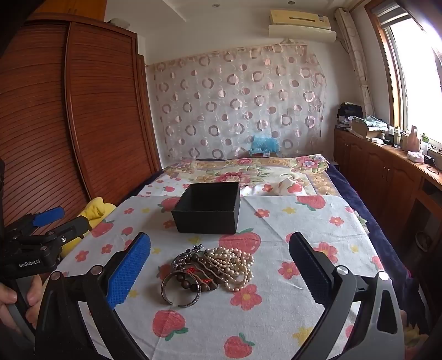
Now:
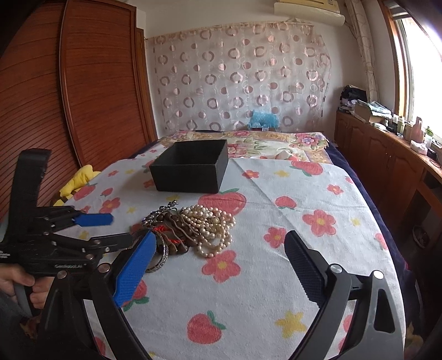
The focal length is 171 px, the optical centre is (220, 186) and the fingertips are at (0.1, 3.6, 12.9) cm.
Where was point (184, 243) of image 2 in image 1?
[214, 281]
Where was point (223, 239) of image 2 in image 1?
[246, 276]
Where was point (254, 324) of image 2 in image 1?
[275, 338]
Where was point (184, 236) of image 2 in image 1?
[213, 275]
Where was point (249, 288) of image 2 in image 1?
[270, 312]
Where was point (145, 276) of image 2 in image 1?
[181, 309]
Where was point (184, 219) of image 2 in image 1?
[211, 261]
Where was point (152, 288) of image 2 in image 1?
[189, 320]
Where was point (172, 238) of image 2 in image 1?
[203, 278]
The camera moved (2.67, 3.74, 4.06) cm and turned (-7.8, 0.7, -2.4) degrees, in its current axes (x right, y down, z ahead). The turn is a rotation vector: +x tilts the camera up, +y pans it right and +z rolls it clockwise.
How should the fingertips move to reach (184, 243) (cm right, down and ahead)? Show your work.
Same point in image 1: (214, 281)
Lens distortion: large, but it has little effect on this depth
Corrected for the turn = (214, 281) rotated by (7.8, -0.7, 2.4) degrees = (209, 252)
Disparity in x = 209 - 184 = 25 px
Pixels from centre = 209 - 220 = -11 px
Depth = (focal length · move right - pixels from centre · move ahead) / disparity = (171 · 2.67 - (-11) · 4.06) / 25 = (456.57 - (-44.66)) / 25 = 501.23 / 25 = 20.0 cm
Right of the camera ≈ -4.4 cm
Down from the camera ≈ 7.1 cm
Offset = (right, down, depth) - fingertips = (-4.4, 7.1, 20.0) - (0.1, 3.6, 12.9) = (-4.5, 3.5, 7.1) cm
Would the fingertips close on that exact spot? no
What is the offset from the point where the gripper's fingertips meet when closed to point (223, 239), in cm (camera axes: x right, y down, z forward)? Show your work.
Same point in image 1: (246, 276)
Lens distortion: too large to triangulate
Depth by eye ≈ 20.6 cm
Right of the camera ≈ 0.4 cm
Down from the camera ≈ 6.6 cm
Offset = (right, down, depth) - fingertips = (0.4, 6.6, 20.6) - (0.1, 3.6, 12.9) = (0.3, 3.0, 7.7) cm
Would the fingertips close on that exact spot? no
